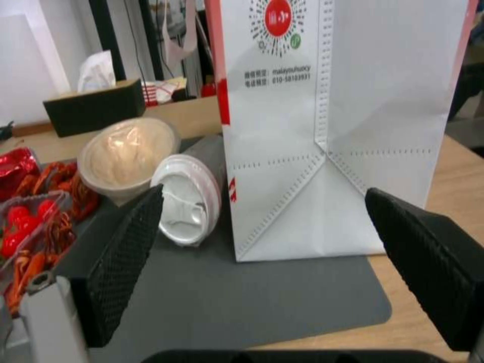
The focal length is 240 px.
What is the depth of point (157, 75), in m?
1.376
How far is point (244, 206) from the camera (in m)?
0.258
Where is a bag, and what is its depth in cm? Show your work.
Location: (333, 125)
Edge pixels: (223, 130), (444, 130)
Size in the image = 444 - 223 = 221 px
True size ≈ 19.5 cm
Distance from the camera = focal length * true size / size in the image = 240 * 19.5 / 221 = 21.2 cm
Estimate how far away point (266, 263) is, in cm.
28.5
